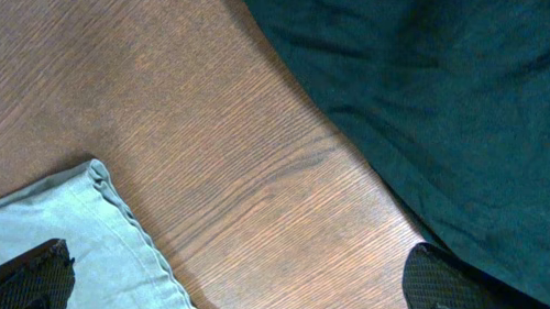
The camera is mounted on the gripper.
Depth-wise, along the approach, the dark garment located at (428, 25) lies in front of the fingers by 6.8 inches.
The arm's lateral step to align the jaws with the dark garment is 4.9 inches right.
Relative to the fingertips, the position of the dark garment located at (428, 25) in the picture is higher.
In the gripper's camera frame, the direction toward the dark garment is up.
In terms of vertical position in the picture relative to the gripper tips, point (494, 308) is further down.
